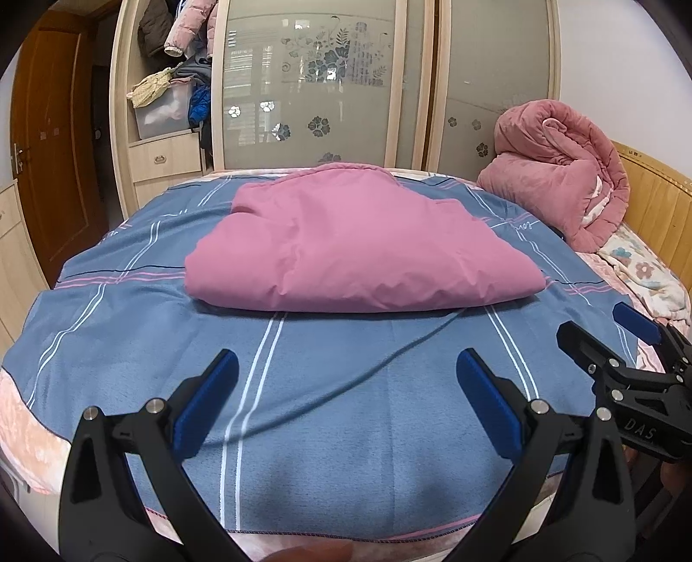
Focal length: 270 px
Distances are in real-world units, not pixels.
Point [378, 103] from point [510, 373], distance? 44.4 inches.
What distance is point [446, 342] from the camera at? 11.7 inches.
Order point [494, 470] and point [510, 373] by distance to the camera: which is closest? Point [494, 470].
